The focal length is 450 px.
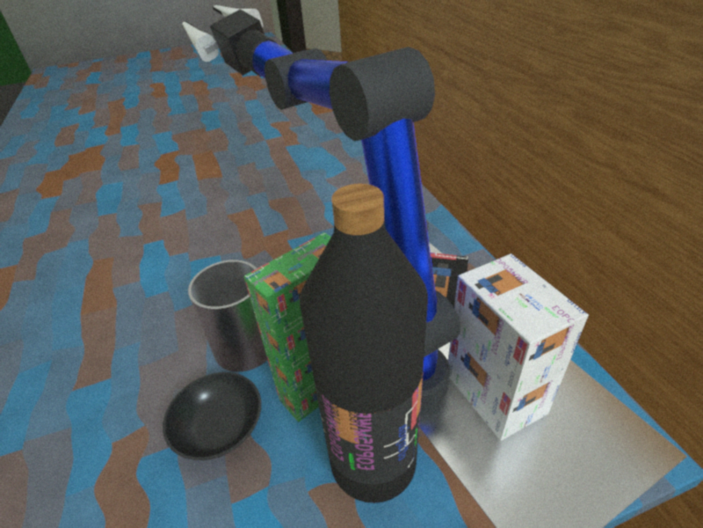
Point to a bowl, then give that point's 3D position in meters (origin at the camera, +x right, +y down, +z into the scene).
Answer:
(212, 416), at (-0.155, 0.170, 0.505)

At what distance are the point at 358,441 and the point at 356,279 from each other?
0.156 metres

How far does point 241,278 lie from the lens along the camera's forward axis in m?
0.558

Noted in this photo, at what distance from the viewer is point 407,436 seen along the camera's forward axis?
0.371 meters

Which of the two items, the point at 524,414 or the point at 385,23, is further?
the point at 385,23

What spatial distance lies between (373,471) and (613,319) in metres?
0.707

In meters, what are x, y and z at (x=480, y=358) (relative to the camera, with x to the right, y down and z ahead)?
(0.127, 0.093, 0.446)

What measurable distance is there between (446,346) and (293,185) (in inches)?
18.66

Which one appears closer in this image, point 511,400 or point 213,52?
point 511,400

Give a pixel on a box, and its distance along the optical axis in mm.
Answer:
(511, 343), 388 mm

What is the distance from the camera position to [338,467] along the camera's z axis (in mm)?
409

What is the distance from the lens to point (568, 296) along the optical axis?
0.993 meters

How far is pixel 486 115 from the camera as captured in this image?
1.100 m

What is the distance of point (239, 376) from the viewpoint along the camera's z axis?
0.515 metres

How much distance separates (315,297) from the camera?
0.947 ft

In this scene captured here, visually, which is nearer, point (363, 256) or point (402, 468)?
point (363, 256)

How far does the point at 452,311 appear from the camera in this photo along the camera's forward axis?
0.444m

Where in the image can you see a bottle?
(366,348)

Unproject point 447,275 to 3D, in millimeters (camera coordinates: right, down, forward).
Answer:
(131, 16, 618)

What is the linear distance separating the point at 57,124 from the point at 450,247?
3.634 ft

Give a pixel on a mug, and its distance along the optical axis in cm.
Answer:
(229,321), 49.6 cm
